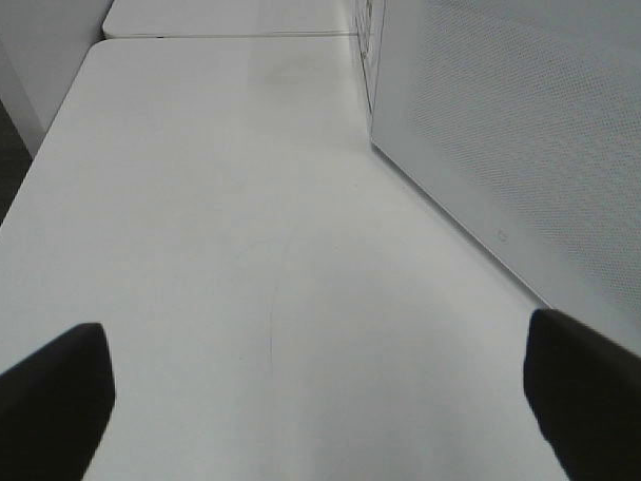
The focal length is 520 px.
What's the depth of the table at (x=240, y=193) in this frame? approximately 0.502 metres
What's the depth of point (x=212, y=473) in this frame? approximately 0.343 metres
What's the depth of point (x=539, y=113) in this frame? approximately 0.344 metres
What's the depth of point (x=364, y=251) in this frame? approximately 0.458 metres
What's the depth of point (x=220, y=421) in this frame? approximately 0.363 metres
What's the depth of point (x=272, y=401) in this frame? approximately 0.372 metres
